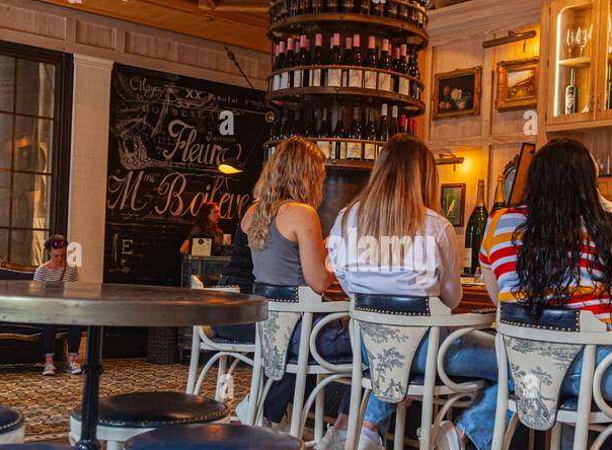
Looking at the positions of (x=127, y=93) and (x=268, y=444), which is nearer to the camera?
(x=268, y=444)

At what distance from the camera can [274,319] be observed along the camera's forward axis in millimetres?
3187

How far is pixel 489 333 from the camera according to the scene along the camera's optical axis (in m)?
2.92

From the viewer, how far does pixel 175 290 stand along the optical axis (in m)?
2.32

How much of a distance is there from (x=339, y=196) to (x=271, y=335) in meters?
1.67

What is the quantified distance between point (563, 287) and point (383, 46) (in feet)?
8.64

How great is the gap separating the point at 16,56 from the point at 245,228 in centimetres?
599

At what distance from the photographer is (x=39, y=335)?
26.0ft

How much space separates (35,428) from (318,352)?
269 centimetres

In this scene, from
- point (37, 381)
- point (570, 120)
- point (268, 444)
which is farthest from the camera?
point (37, 381)

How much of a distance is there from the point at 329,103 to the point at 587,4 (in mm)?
2484

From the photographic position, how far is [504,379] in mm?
2423

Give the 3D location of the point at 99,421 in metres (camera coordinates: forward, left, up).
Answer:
(2.16, 0.50, -0.48)

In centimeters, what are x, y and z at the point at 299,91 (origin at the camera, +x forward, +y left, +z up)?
(475, 3, 70)

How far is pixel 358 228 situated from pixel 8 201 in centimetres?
641

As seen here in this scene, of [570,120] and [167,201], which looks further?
[167,201]

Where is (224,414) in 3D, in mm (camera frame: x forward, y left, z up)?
(2278, 211, -492)

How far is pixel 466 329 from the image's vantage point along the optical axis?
2839 millimetres

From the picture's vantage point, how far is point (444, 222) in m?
3.05

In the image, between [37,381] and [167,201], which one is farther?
[167,201]

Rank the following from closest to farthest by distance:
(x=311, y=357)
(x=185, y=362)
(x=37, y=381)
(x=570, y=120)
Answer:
(x=311, y=357) → (x=570, y=120) → (x=37, y=381) → (x=185, y=362)

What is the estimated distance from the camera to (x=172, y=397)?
233cm

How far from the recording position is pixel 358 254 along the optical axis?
3102 mm
